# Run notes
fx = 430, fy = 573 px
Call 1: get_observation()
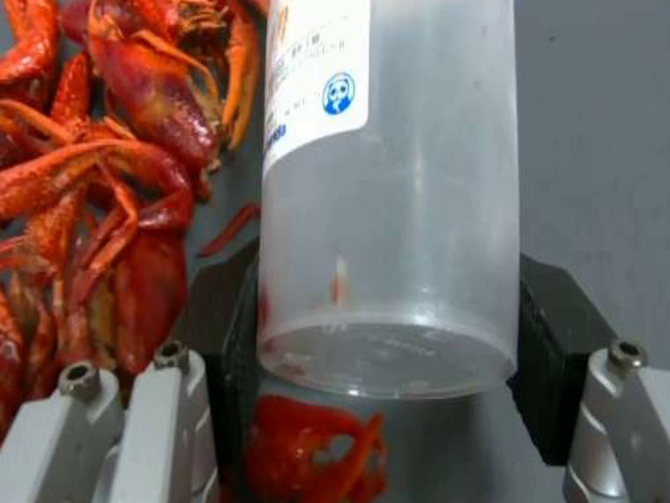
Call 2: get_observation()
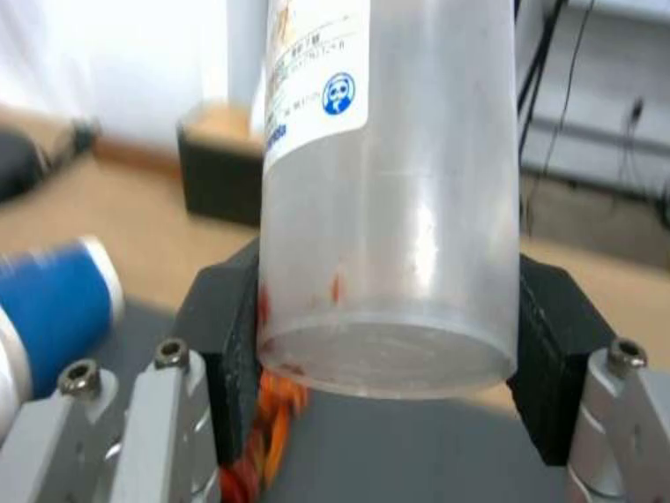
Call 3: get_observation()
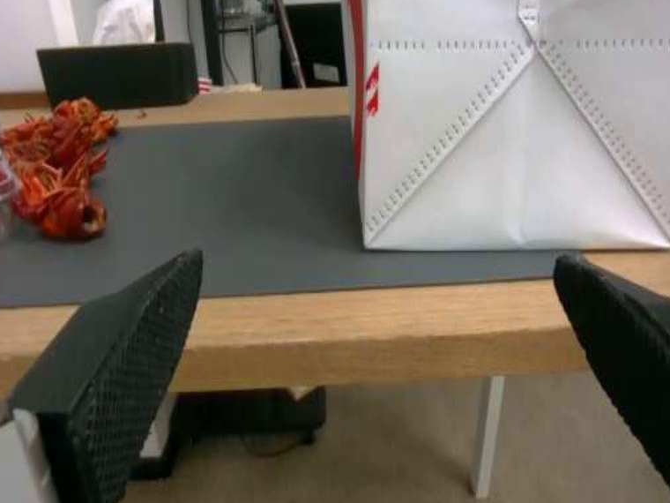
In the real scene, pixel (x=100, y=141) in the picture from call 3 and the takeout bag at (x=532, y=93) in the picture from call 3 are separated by 50.7 centimetres, point to point.
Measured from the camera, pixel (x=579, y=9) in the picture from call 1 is 18.8 centimetres away.
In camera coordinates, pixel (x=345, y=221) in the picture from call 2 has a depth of 8.4 centimetres.
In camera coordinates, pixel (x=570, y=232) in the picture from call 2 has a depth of 199.5 centimetres.
